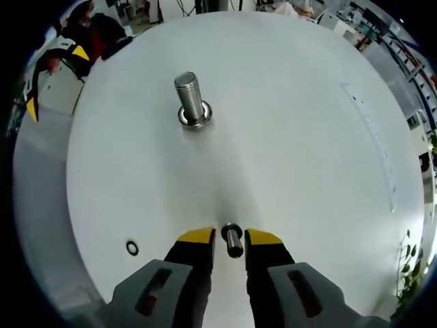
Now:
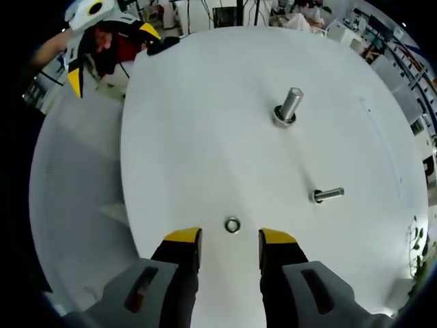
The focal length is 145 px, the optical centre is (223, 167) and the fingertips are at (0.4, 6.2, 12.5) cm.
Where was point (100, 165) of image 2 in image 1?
[56, 176]
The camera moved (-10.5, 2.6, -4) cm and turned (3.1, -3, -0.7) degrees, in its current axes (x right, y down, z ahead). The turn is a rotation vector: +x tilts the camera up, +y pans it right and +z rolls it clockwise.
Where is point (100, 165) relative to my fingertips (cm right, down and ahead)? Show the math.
In image 1: (56, 176)
Lens distortion: too large to triangulate
Estimated depth ≈ 17.7 cm
Right of the camera ≈ -20.4 cm
Down from the camera ≈ -0.4 cm
From the fingertips = (right, down, depth) − fingertips = (-20.4, -0.4, 17.7) − (0.4, 6.2, 12.5) = (-20.8, -6.6, 5.2) cm
Would closing now pinch that exact spot? no
